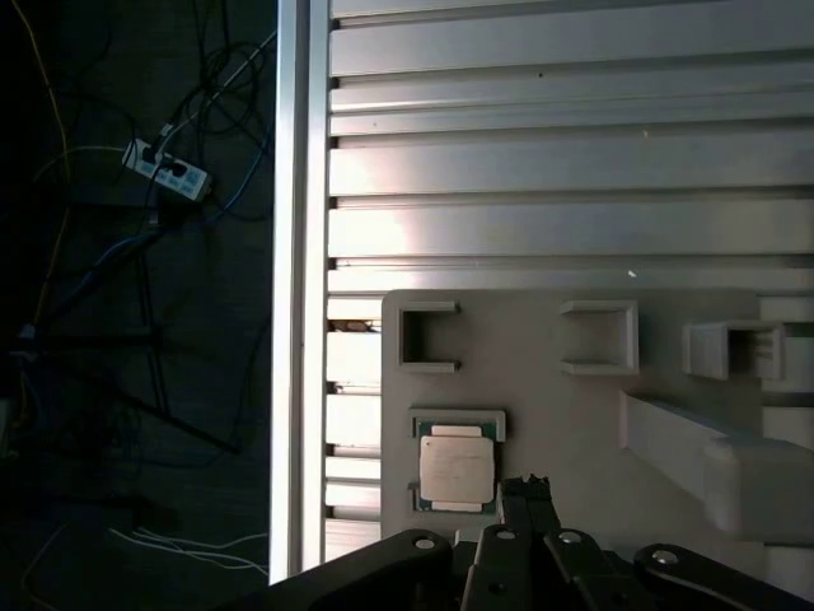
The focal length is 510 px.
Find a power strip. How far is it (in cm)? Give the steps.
Location: (193, 183)
Opposite edges: (160, 184), (173, 156)
Span in the image = √((173 − 160)² + (184 − 156)²) = 31 px
True span ≈ 7.4 cm
Distance = focal length × true span ÷ span in the image = 510 × 7.4 ÷ 31 = 121.7 cm
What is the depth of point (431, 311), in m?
0.306
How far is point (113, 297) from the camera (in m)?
1.243
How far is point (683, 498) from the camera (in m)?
0.283
